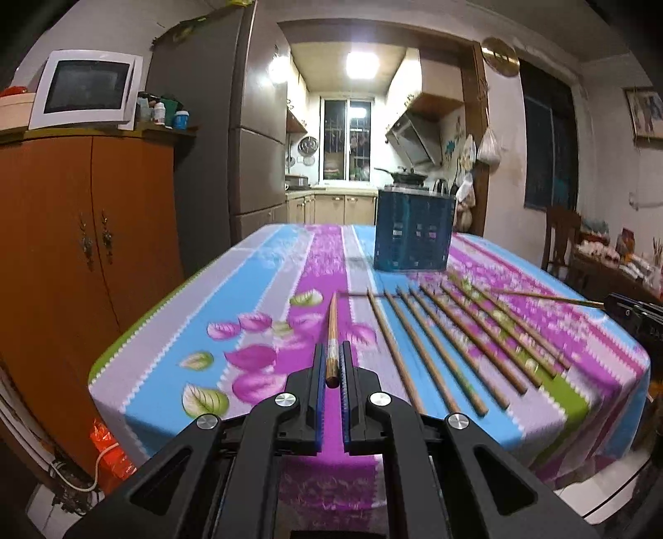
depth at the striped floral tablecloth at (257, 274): 0.42 m
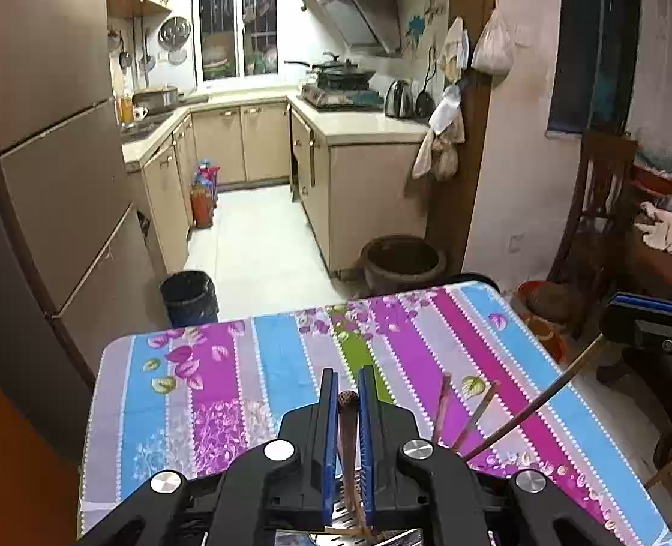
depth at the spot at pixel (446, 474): 0.07 m
